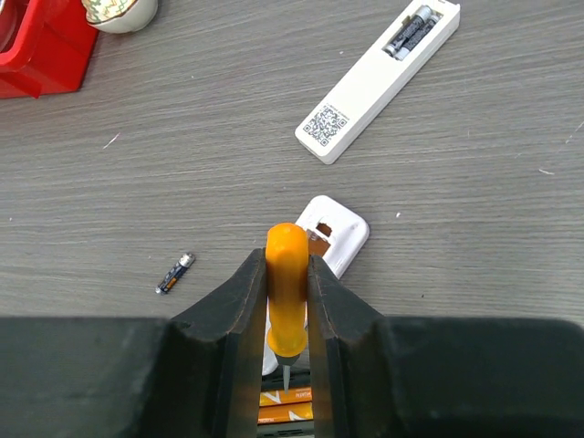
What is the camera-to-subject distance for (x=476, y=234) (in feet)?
0.76

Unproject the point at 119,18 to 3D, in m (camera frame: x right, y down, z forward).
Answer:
(-0.182, -0.210, 0.371)

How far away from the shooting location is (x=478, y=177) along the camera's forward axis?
0.24 meters

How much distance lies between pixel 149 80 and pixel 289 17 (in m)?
0.16

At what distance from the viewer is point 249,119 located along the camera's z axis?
321 mm

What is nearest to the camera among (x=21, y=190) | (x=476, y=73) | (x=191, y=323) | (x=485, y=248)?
(x=191, y=323)

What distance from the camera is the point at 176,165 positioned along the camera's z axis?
338mm

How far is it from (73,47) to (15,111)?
0.448 ft

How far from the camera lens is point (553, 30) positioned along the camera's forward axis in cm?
24.7

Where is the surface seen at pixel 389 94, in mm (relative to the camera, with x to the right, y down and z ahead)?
(72, -93, 266)

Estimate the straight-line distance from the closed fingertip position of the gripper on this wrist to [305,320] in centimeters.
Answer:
2.8

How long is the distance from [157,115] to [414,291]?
298 millimetres

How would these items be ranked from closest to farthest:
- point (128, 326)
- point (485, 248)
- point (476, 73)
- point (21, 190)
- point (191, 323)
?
1. point (128, 326)
2. point (191, 323)
3. point (485, 248)
4. point (476, 73)
5. point (21, 190)

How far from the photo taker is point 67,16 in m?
0.39

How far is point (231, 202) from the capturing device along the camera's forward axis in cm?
30.6

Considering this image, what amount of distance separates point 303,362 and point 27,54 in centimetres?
38.9

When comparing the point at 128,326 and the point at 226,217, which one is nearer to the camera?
the point at 128,326

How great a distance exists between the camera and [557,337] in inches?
1.30

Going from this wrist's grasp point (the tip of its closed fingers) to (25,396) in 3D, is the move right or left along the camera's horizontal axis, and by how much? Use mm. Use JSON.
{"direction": "left", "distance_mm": 20}

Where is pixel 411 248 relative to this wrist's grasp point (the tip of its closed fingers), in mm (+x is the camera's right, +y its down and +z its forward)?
(83, 3, 95)

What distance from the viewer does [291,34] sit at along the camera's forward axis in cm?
32.9

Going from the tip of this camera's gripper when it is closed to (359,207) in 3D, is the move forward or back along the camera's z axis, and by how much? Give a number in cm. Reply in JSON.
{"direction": "forward", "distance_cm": 11.6}

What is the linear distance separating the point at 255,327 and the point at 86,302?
31.7 cm

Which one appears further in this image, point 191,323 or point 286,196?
point 286,196

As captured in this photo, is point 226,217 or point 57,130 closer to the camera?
point 226,217

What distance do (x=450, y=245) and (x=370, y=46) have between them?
177 millimetres

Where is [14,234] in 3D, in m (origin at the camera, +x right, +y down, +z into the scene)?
(-0.314, 0.017, 0.398)
